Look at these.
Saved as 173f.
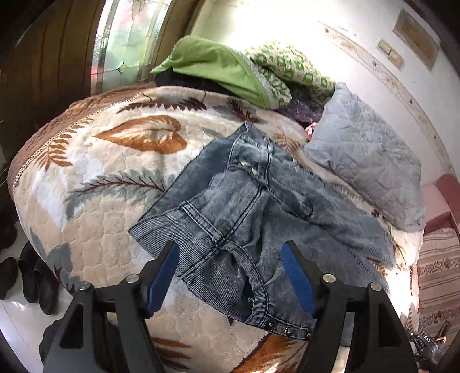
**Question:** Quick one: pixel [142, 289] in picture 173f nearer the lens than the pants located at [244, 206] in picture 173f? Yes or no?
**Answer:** yes

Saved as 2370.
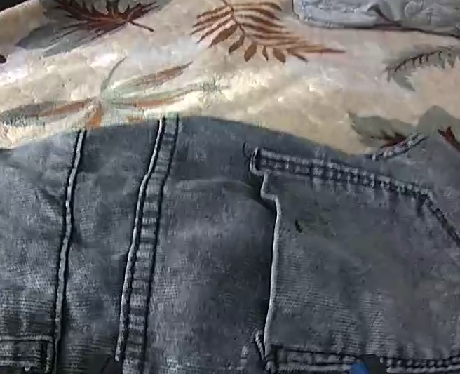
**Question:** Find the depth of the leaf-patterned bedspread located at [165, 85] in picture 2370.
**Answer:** approx. 33.5 cm

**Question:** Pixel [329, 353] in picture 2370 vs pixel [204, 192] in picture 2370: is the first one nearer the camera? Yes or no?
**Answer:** yes

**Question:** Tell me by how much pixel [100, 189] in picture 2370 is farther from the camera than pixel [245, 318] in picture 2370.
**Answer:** approx. 3.5 cm

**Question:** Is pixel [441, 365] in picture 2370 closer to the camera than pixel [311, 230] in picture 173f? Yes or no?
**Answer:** yes

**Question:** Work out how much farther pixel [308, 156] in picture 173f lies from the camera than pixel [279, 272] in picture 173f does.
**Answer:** approx. 31.1 cm

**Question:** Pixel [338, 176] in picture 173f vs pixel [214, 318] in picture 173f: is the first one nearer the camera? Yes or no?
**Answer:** no

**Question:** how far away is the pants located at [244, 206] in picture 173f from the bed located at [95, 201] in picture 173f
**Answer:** approx. 18.5 cm

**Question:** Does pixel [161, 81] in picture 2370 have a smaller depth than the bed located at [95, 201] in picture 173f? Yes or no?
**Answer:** no

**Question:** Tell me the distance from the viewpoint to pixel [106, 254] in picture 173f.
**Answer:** approx. 14.2 cm

